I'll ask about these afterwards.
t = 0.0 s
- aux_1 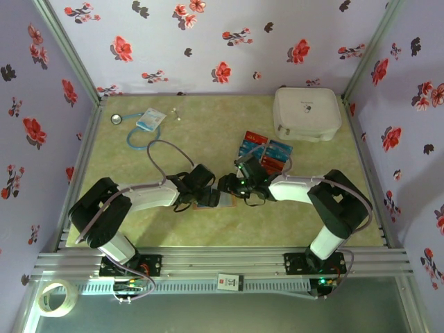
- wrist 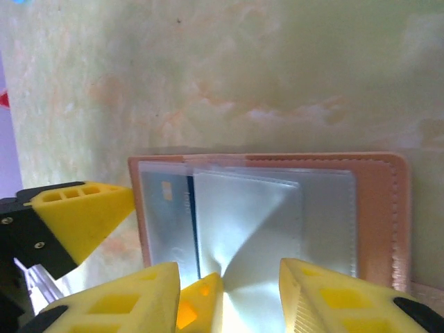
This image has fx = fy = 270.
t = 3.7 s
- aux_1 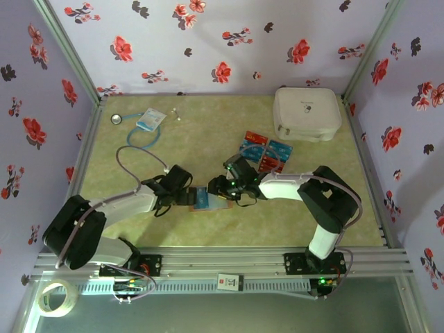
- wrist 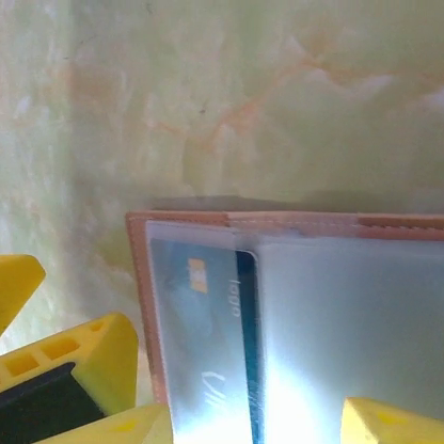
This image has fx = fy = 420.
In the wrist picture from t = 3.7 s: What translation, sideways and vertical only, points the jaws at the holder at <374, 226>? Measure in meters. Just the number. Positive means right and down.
(0.027, -0.038)
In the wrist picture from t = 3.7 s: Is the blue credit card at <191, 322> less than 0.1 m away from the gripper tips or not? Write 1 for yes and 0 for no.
1
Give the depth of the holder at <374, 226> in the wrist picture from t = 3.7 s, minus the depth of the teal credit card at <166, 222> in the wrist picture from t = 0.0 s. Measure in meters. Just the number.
-0.069
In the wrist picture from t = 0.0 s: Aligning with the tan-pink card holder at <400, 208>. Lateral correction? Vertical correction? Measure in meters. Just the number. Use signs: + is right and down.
(0.053, -0.025)
